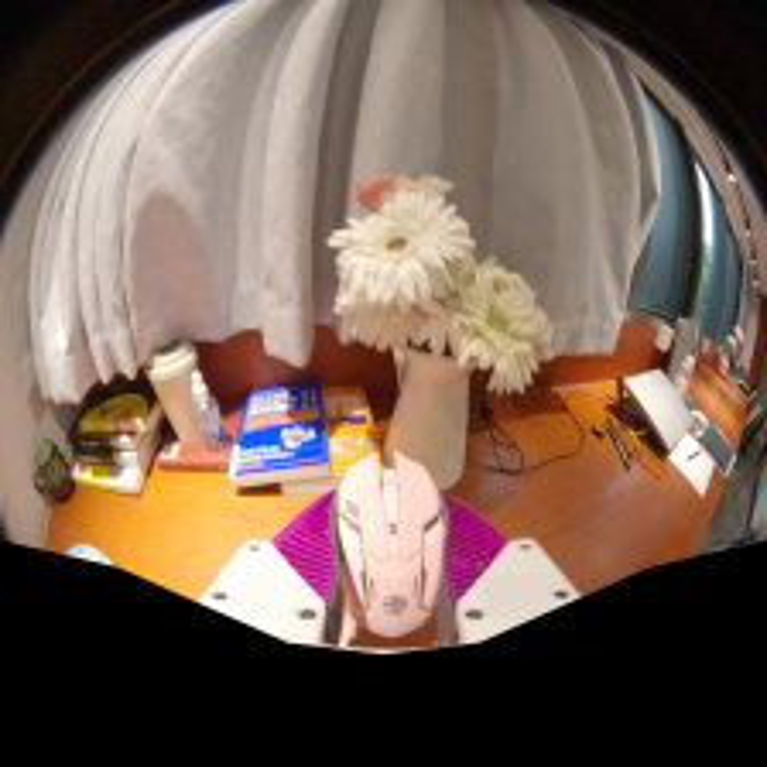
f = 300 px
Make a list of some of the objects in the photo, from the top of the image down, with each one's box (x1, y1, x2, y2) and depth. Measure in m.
1. white flower: [329, 192, 473, 312], 0.216 m
2. white flower: [449, 257, 551, 394], 0.258 m
3. white flower: [336, 298, 425, 353], 0.276 m
4. white paper cup: [144, 342, 202, 442], 0.337 m
5. white vase: [384, 349, 469, 490], 0.356 m
6. clear plastic bottle: [192, 370, 229, 452], 0.371 m
7. blue book: [229, 377, 332, 486], 0.420 m
8. black cable: [469, 394, 586, 476], 0.526 m

